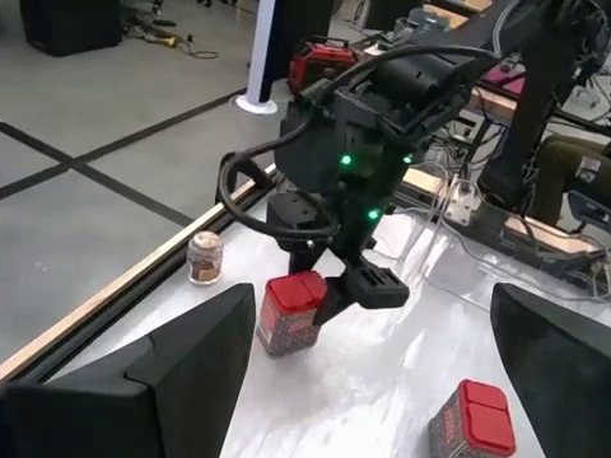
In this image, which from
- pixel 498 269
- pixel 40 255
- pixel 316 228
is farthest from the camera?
pixel 40 255

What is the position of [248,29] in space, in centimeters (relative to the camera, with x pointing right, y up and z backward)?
(-61.7, 220.7, -463.4)

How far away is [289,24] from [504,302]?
3226 mm

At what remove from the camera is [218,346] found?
0.08 m

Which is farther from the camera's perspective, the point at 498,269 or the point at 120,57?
the point at 120,57

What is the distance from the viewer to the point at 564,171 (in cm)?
144.1

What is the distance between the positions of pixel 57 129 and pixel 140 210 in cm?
82.9

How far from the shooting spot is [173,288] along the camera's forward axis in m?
0.51

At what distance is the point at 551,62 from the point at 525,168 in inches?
7.10

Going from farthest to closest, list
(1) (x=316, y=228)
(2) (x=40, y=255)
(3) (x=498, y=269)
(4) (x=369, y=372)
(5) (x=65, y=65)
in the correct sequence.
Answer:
(5) (x=65, y=65) > (2) (x=40, y=255) > (3) (x=498, y=269) > (4) (x=369, y=372) > (1) (x=316, y=228)

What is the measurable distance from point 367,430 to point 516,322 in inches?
14.69

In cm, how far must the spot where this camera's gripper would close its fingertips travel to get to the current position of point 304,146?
22.6

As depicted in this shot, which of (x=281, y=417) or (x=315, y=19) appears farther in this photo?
(x=315, y=19)

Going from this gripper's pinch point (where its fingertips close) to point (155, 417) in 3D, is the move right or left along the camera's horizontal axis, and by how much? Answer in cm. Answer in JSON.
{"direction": "left", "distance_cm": 4.0}

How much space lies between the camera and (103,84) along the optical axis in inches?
111.68

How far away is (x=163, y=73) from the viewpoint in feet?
10.55

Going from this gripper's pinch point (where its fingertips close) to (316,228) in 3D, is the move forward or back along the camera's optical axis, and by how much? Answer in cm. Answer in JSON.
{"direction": "forward", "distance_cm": 25.4}

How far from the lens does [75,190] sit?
6.375ft

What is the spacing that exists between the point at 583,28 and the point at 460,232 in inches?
15.10

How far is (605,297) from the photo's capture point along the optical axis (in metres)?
0.56

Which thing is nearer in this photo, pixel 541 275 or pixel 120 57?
pixel 541 275

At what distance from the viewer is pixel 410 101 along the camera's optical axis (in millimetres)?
326

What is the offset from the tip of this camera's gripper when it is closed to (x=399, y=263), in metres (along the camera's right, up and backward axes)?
(0.125, -0.034, -0.515)

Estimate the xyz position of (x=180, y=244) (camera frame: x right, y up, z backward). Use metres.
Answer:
(-0.161, -0.021, -0.550)

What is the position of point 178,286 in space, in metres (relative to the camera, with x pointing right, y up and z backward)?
(-0.151, -0.070, -0.510)

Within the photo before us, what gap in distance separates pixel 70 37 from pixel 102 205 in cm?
183.2

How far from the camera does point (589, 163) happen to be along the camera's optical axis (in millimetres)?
1424
